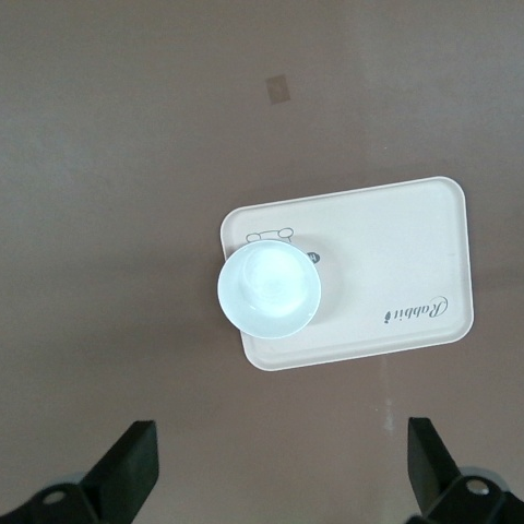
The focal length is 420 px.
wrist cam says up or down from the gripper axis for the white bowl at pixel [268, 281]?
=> up
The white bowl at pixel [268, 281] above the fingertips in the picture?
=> yes
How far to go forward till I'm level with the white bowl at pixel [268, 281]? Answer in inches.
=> 14.5 in
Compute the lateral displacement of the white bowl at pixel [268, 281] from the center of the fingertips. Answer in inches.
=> 1.7 in to the left
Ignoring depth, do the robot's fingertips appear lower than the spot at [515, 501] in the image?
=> no
